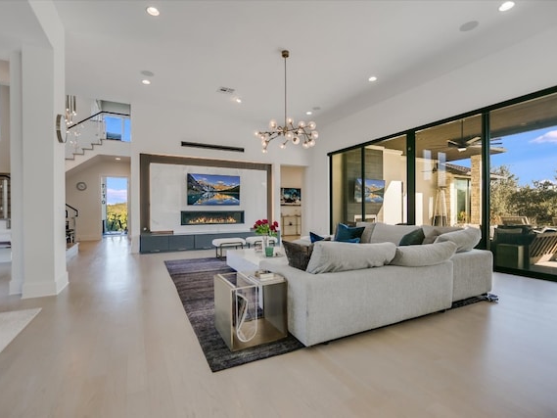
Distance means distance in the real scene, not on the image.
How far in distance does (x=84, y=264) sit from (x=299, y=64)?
5529 mm

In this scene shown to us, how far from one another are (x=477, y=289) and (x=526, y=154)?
2.67 m

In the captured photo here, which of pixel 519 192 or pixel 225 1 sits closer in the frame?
pixel 225 1

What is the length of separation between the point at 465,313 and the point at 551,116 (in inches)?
138

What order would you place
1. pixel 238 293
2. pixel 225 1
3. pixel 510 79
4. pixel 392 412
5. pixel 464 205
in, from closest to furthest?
pixel 392 412
pixel 238 293
pixel 225 1
pixel 510 79
pixel 464 205

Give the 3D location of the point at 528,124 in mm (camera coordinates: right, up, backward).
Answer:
(4019, 1358, -4267)

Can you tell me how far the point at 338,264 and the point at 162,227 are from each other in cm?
597

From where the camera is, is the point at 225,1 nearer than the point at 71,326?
No

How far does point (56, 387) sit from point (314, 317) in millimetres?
1730

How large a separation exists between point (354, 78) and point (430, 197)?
2913mm

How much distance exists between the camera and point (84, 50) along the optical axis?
14.0 ft

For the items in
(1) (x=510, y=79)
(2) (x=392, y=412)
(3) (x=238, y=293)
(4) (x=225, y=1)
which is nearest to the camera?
(2) (x=392, y=412)

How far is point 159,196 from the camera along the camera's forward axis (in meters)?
6.95

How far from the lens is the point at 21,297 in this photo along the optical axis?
3.21m

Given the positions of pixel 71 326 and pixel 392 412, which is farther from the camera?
pixel 71 326

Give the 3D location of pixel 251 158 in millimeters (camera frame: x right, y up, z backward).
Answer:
(-850, 1571, -8104)

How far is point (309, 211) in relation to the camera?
9038 millimetres

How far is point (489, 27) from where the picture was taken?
3.68 metres

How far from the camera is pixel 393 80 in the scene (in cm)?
527

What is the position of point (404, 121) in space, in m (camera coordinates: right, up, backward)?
(2.78, 1.92, -5.83)

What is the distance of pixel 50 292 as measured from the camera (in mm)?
3310

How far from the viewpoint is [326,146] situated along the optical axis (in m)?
8.27

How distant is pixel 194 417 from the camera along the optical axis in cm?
139
